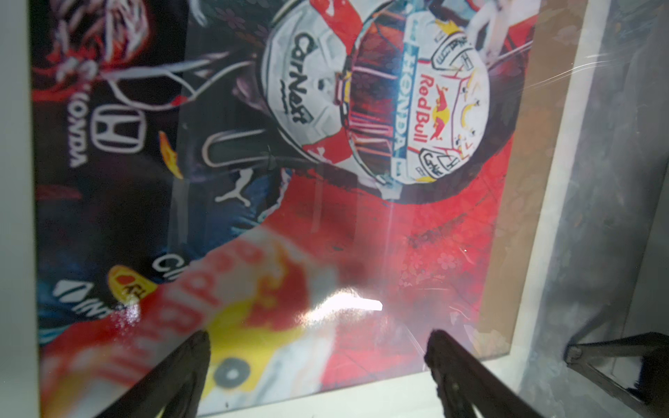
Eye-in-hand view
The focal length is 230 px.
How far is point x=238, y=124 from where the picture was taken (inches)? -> 3.5 inches.
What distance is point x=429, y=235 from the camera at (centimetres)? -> 12.9 centimetres.
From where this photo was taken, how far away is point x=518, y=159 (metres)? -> 0.143 metres.
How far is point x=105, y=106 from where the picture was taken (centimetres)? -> 7.5 centimetres.
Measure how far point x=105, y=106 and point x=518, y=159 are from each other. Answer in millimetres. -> 203 millimetres.
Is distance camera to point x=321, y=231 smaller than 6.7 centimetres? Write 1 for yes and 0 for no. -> 0
